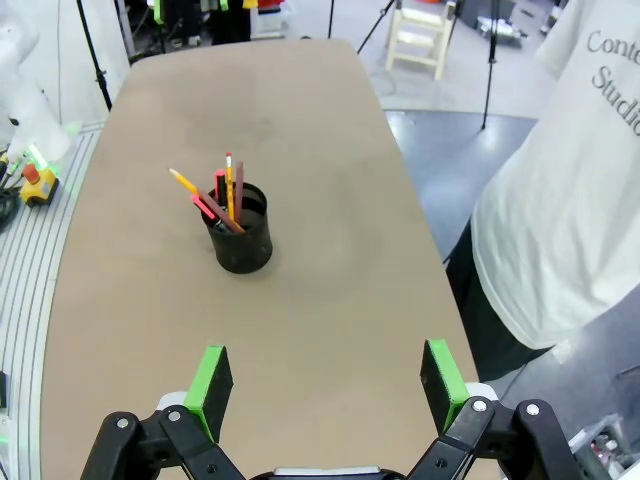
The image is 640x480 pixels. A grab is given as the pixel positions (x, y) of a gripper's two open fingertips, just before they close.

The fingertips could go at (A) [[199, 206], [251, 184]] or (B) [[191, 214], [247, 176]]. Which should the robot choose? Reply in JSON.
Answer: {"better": "B", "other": "finger_hits_object"}

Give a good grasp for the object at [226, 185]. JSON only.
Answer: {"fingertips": [[190, 212], [250, 180]]}

